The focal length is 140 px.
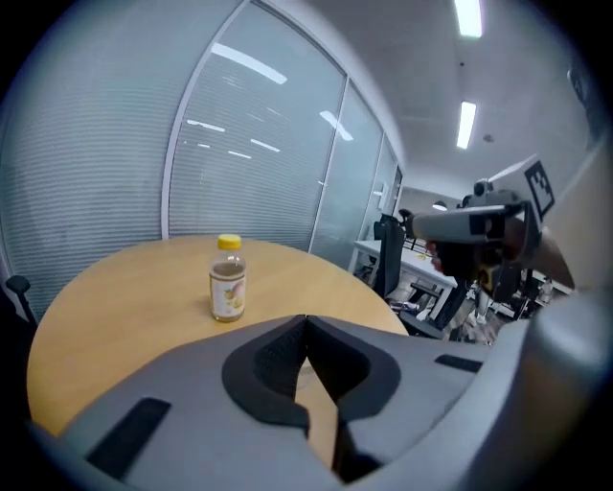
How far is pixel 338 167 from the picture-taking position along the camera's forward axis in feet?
4.19

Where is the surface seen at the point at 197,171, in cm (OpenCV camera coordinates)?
(-52.9, -36.7, 56.3)

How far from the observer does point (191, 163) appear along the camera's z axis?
526mm

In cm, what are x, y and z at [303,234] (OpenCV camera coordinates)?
(-2.7, -10.3, 125.8)

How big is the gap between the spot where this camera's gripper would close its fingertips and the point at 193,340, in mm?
249

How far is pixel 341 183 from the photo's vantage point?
1386 mm

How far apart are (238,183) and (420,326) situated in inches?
46.64

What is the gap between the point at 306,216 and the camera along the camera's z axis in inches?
47.96

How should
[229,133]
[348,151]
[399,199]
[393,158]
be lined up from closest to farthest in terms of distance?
[229,133]
[348,151]
[393,158]
[399,199]

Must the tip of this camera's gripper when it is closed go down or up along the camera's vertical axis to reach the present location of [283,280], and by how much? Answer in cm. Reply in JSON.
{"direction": "down", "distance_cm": 6.0}

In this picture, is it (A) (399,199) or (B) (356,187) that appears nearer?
(B) (356,187)

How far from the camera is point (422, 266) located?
1080mm

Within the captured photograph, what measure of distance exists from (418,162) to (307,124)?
3.62m

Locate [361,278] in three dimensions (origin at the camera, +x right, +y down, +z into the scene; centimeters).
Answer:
(101.2, 59.3, 252.0)

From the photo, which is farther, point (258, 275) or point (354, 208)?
point (354, 208)

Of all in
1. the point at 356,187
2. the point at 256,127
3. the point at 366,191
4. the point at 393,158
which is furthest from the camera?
the point at 393,158

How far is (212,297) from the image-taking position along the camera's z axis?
0.24 m

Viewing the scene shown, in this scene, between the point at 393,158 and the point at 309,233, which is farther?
the point at 393,158

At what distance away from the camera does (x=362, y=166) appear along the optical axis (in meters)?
1.57

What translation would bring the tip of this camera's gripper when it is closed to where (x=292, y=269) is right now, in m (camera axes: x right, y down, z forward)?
(-0.061, 0.040, 0.451)

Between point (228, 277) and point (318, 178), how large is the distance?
3.755 ft

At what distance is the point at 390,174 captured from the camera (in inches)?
92.73

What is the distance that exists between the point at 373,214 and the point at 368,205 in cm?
31.4

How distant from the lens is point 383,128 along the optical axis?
1.62 metres

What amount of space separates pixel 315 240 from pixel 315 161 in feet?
2.32

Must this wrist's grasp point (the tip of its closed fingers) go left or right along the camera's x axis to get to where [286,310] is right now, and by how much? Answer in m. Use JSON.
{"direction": "left", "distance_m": 0.056}

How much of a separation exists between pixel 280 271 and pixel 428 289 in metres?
1.10
